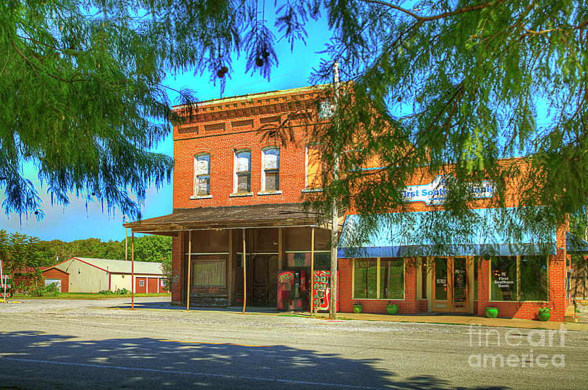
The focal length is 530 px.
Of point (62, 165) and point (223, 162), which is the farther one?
point (223, 162)

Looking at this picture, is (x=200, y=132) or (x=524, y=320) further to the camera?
(x=200, y=132)

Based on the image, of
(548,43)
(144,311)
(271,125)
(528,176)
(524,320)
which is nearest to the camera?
(548,43)

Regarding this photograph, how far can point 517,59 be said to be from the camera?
3.75 metres

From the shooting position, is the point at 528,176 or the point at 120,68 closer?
the point at 528,176

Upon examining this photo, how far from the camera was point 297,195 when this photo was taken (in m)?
23.8

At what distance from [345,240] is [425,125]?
5.97 feet

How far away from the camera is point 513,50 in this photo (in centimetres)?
371

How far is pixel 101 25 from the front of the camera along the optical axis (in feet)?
19.4

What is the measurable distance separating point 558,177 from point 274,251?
2136 centimetres

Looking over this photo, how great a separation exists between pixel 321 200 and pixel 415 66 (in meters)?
1.55

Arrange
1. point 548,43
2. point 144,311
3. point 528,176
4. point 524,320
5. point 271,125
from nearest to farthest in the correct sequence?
point 548,43 < point 528,176 < point 271,125 < point 524,320 < point 144,311

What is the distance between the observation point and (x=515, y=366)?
953 cm

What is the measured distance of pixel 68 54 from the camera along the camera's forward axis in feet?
19.0

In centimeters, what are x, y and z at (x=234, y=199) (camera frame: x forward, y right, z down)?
(2523, -283, 22)

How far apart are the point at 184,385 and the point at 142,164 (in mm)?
3230

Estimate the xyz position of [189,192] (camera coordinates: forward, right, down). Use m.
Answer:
(26.33, -5.17, -0.13)

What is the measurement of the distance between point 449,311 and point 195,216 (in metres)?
11.8

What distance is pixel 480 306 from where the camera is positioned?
66.5 ft

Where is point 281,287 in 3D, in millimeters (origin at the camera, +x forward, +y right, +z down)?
(22797, -544, 3935)

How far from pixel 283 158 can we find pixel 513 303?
1123 centimetres

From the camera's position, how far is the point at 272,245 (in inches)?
988

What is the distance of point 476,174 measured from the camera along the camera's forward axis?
493 centimetres
